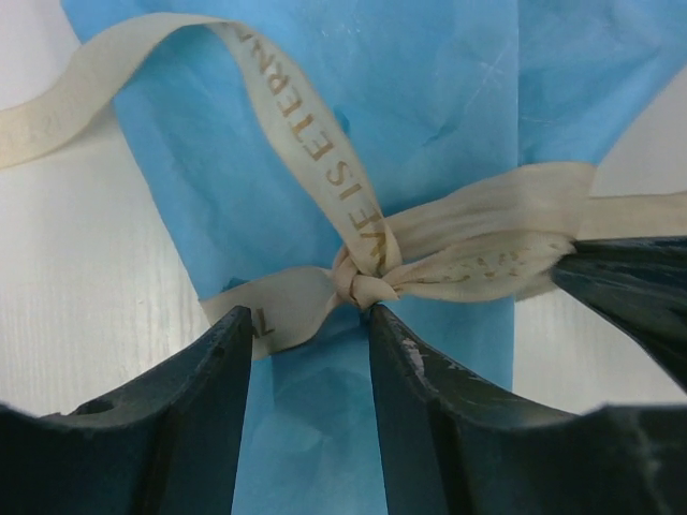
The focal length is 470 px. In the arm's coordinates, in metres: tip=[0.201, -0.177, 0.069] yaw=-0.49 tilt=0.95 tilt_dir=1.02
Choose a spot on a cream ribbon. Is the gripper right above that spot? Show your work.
Cream ribbon: pixel (364, 281)
Spot straight below the gripper: (307, 316)
Error right in the picture ≈ 0.017 m
Error up in the picture ≈ 0.011 m
Picture right, in the arm's axes = (cos(yaw), sin(yaw)) = (cos(-0.49), sin(-0.49)) = (0.882, -0.471)
Picture up, in the arm's axes = (-sin(yaw), cos(yaw)) = (0.471, 0.882)
Move = error right × picture right + error up × picture up = 0.017 × (0.882, -0.471) + 0.011 × (0.471, 0.882) = (0.020, 0.002) m
New position = tip + move = (0.201, -0.177) + (0.020, 0.002) = (0.221, -0.175) m
Length of the move = √(0.020² + 0.002²) = 0.02010 m
Lined up (within 0.02 m)? 0.02010 ≥ 0.02, so no
